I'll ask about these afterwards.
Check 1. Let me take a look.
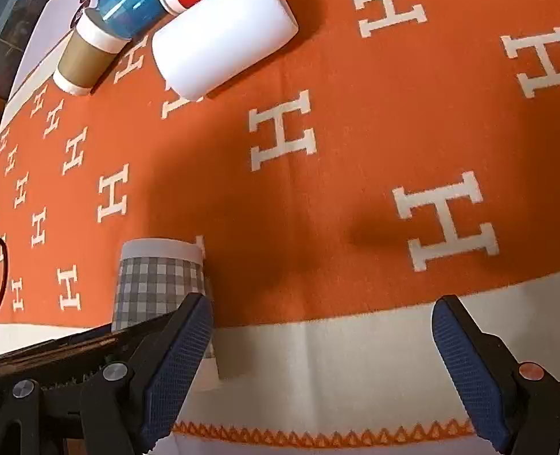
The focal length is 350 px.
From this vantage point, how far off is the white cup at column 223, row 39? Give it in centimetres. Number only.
20.8

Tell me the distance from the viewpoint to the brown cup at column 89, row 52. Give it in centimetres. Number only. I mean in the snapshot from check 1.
30.7

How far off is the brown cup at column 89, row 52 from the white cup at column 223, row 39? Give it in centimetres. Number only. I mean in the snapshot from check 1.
20.9

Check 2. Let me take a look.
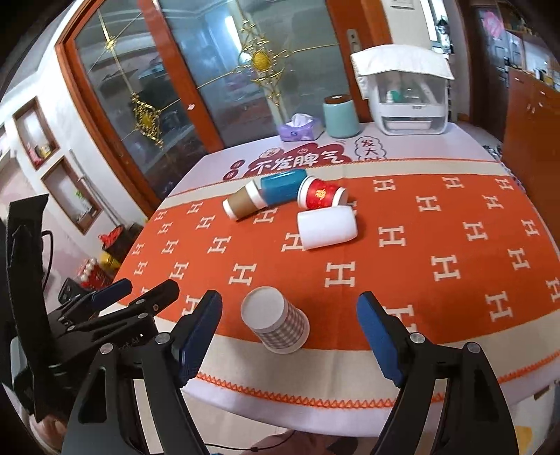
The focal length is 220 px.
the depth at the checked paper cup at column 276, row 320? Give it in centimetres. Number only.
22.4

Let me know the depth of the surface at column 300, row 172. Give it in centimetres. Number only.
46.6

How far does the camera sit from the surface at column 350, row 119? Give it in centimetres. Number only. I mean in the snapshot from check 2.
61.4

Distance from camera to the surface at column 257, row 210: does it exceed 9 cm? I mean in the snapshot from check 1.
yes

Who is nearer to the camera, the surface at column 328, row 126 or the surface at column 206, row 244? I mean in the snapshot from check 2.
surface at column 206, row 244

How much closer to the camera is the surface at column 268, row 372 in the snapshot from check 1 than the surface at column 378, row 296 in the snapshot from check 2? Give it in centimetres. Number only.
8.2

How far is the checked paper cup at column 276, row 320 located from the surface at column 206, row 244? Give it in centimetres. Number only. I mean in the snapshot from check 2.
33.1

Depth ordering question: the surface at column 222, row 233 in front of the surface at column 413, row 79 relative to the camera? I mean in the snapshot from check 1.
no

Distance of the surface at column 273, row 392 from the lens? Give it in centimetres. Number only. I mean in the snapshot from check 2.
23.8

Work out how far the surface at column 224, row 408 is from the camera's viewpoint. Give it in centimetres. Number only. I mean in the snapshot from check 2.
23.2

